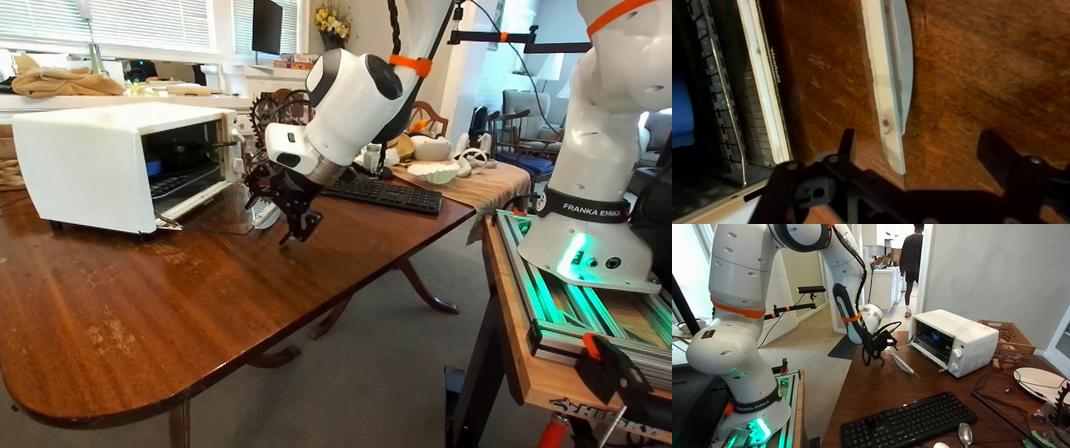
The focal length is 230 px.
**How far does the spot at pixel (859, 125) lie from the point of view of this shot? (in inches) Use a full sentence.**
In this image, the depth of the spot at pixel (859, 125) is roughly 9.2 inches.

**How far away from the viewer does the spot at pixel (750, 35) sit? (in inches) Use a full sentence.**
From where the picture was taken, the spot at pixel (750, 35) is about 9.8 inches away.

**How far is the white handle near (882, 77) from where the picture was taken? (in inches) Use a full sentence.**
The z-distance from the camera to the white handle near (882, 77) is 6.5 inches.

**Find the distance between the spot at pixel (1028, 87) and the white handle near (882, 77). (in inches) Use a full sentence.**
The segment joining the spot at pixel (1028, 87) and the white handle near (882, 77) has a length of 3.7 inches.

**Compare the depth of the spot at pixel (951, 17) and the spot at pixel (698, 34); which is closer to the camera? Use a full sentence.**
Of the spot at pixel (951, 17) and the spot at pixel (698, 34), the one in front from the camera's view is the spot at pixel (951, 17).

**How far back from the lens is the spot at pixel (1028, 87)? (in inches) Use a full sentence.**
The spot at pixel (1028, 87) is at a depth of 5.6 inches.

**Looking at this photo, is the spot at pixel (762, 199) farther from the camera than the spot at pixel (932, 121)?**
No

